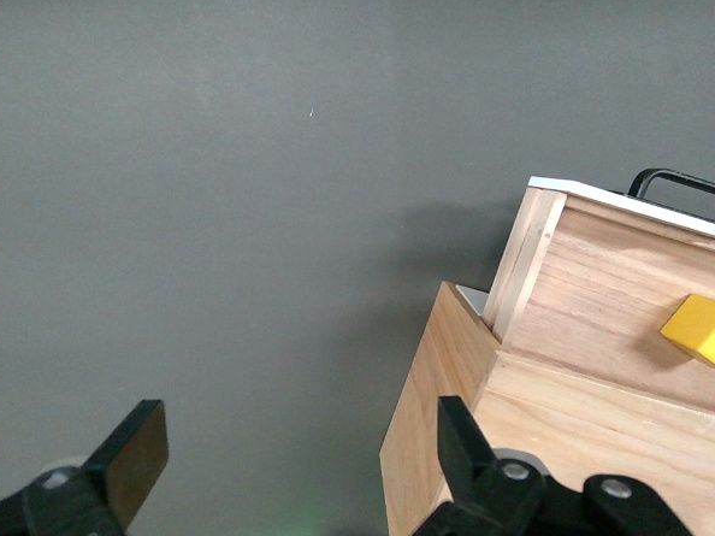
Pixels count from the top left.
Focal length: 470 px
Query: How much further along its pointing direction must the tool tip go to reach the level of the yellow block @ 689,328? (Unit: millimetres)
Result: Measured along the approach axis, the fingertips are short of the yellow block @ 689,328 by 250 mm.
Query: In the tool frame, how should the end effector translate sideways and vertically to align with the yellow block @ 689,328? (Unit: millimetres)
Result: The alignment correction needed for the yellow block @ 689,328 in gripper coordinates is 329 mm right and 28 mm down.
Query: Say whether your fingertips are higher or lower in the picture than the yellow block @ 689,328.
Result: In the picture, the fingertips appear lower than the yellow block @ 689,328.
